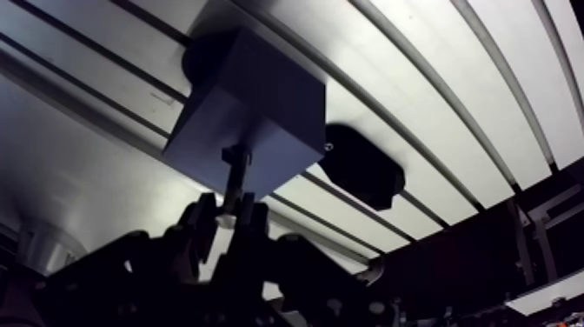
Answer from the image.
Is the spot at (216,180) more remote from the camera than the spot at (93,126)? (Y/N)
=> N
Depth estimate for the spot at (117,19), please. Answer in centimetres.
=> About 20.1 centimeters
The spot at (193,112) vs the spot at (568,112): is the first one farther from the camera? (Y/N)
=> N
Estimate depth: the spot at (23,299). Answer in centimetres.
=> About 38.9 centimeters
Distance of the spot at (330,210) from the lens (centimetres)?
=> About 36.0 centimeters
